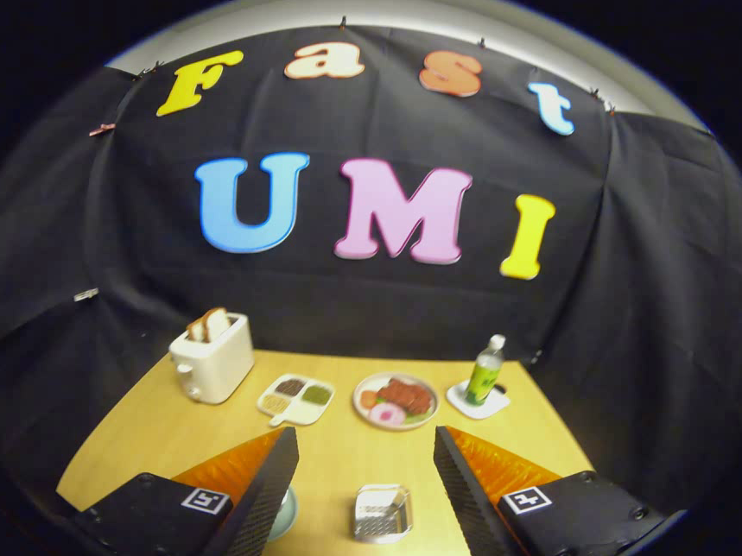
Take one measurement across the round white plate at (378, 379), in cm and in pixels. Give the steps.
Real span ≈ 20.5 cm
Opposite edges: (351, 396), (438, 406)
Apparent span = √((438 − 351)² + (406 − 396)²) = 88 px
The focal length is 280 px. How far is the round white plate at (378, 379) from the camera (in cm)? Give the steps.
Depth = focal length × real span ÷ apparent span = 280 × 20.5 ÷ 88 = 65.2 cm
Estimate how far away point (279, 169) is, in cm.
57.3
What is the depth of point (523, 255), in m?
0.768
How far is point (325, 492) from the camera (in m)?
0.395
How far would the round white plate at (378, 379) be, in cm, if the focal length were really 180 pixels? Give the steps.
Depth = focal length × real span ÷ apparent span = 180 × 20.5 ÷ 88 = 41.9 cm
